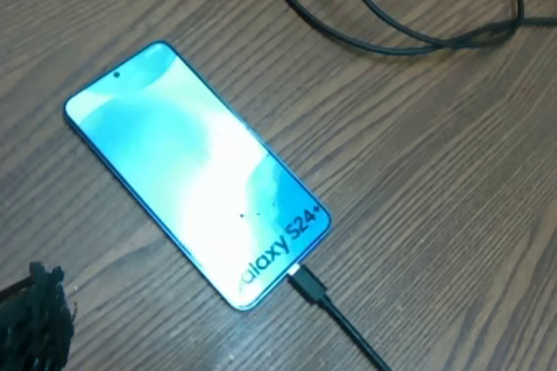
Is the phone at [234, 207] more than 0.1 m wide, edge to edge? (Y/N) N
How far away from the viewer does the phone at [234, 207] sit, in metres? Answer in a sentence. The phone at [234, 207] appears at a camera distance of 0.302 m.
